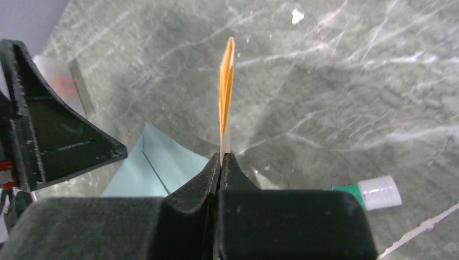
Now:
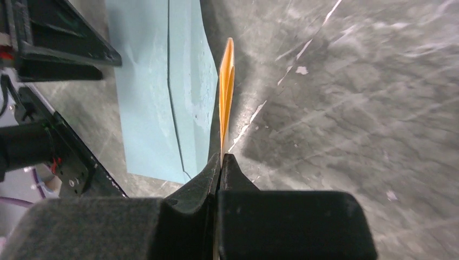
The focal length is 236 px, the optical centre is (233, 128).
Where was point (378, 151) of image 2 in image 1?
out of view
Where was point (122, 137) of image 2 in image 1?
out of view
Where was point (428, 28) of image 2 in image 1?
out of view
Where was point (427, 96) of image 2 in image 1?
out of view
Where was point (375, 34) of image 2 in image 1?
out of view
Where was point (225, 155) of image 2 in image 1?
on the gripper
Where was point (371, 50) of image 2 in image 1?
out of view
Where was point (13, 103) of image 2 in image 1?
[7, 201]
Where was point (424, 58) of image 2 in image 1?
out of view
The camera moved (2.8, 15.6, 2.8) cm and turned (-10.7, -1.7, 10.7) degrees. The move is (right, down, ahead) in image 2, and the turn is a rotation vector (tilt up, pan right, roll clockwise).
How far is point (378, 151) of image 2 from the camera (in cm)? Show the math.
Same point in image 1: out of view, so can't triangulate
Estimated depth ≈ 16.8 cm
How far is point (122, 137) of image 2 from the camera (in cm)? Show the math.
Same point in image 1: out of view, so can't triangulate
Estimated depth ≈ 29.6 cm
